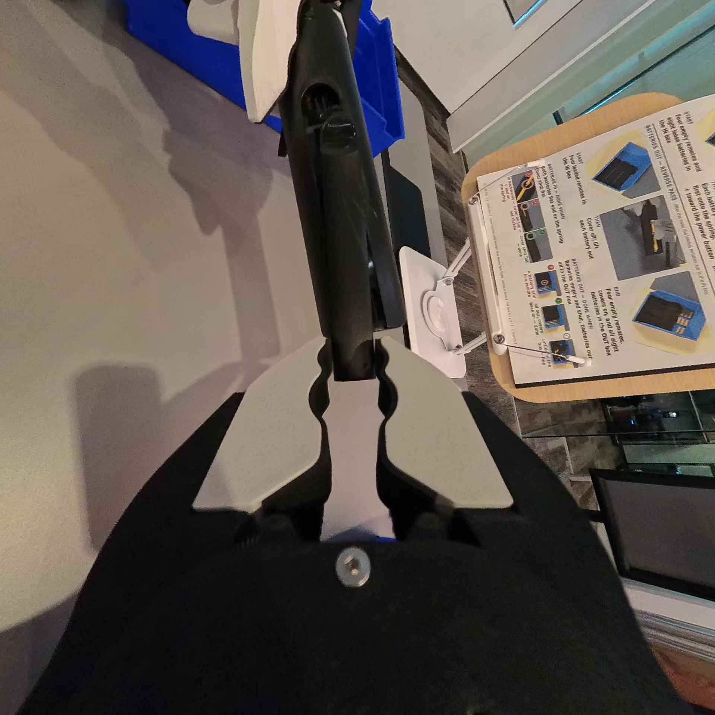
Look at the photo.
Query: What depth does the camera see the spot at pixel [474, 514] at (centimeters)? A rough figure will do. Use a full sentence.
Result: The camera is separated from the spot at pixel [474, 514] by 6 cm.
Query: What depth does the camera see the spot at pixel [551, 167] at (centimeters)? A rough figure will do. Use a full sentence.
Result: The camera is separated from the spot at pixel [551, 167] by 37 cm.
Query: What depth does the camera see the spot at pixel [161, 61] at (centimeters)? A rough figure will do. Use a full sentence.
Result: The camera is separated from the spot at pixel [161, 61] by 29 cm.
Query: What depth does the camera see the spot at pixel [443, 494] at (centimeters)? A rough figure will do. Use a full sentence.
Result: The camera is separated from the spot at pixel [443, 494] by 7 cm.
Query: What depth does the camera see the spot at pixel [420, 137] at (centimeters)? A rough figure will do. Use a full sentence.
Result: The camera is separated from the spot at pixel [420, 137] by 66 cm.
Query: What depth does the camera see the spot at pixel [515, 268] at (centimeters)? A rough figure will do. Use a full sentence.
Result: The camera is separated from the spot at pixel [515, 268] by 37 cm.
